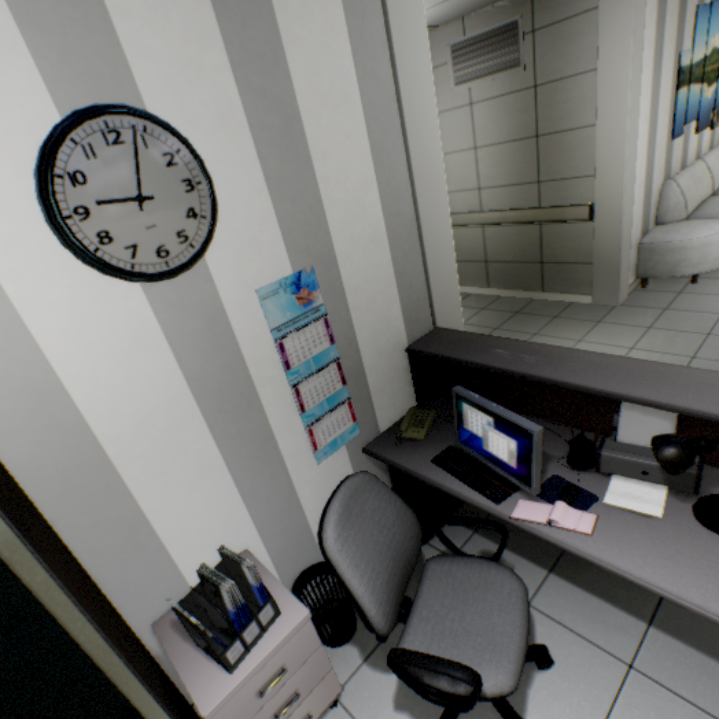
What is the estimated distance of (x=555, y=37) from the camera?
4545 mm

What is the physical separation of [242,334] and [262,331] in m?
0.11

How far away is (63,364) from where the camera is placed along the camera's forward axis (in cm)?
156

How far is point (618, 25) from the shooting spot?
413 cm

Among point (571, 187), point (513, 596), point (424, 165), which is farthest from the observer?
point (571, 187)

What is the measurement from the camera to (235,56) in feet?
5.84

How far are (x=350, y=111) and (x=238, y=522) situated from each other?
210 centimetres

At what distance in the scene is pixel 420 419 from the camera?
8.68 feet

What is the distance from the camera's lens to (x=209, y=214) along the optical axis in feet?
5.76

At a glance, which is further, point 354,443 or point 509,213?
point 509,213

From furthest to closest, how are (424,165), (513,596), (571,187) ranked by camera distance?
(571,187) > (424,165) > (513,596)

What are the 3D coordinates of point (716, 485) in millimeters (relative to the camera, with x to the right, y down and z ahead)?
(1515, 534, 1839)

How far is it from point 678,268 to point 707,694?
4.71 meters

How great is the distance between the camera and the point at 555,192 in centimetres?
520

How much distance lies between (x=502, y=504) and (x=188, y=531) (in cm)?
145

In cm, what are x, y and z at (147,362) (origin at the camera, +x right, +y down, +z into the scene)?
(-84, 2, 175)

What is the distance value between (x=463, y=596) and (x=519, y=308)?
4.61 m

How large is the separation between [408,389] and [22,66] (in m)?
2.30

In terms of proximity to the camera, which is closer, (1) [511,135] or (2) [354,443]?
(2) [354,443]

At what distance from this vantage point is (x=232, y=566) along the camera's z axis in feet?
5.95

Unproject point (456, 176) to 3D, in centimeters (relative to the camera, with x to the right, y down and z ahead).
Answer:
(130, -246, 602)

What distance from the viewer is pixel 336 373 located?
2.42m

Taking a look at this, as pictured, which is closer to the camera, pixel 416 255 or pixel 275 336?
pixel 275 336
